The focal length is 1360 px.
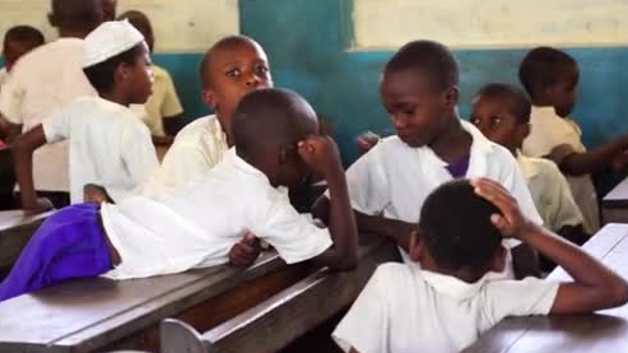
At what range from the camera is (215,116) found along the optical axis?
420 centimetres

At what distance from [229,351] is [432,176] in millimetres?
1110

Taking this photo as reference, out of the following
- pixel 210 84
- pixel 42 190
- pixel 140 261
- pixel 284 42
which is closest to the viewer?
pixel 140 261

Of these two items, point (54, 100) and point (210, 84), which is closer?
point (210, 84)

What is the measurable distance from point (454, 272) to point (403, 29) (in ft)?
12.6

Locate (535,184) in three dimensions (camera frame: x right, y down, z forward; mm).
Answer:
(805, 28, 4932)

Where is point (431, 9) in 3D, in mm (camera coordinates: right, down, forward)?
(559, -795, 6476)

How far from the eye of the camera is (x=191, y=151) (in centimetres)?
403

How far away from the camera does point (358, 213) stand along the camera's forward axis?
3.93m

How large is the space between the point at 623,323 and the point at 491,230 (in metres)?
0.33

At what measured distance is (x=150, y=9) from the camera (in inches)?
281

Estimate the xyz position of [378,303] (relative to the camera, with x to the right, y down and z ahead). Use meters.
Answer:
(0.14, 0.27, 2.88)

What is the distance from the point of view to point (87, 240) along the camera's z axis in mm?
3530

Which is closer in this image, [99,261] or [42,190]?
[99,261]

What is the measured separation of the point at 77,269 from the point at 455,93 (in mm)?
1127

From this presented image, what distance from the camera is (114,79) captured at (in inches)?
183

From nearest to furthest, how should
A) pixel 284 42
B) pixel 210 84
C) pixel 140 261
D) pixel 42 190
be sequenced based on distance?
pixel 140 261 → pixel 210 84 → pixel 42 190 → pixel 284 42

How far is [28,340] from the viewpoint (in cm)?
280

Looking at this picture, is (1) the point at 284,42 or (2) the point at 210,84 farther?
(1) the point at 284,42

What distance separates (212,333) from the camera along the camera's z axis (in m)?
2.77

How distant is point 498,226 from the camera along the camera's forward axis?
277 centimetres

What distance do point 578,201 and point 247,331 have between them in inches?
121

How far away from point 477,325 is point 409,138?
3.06 feet
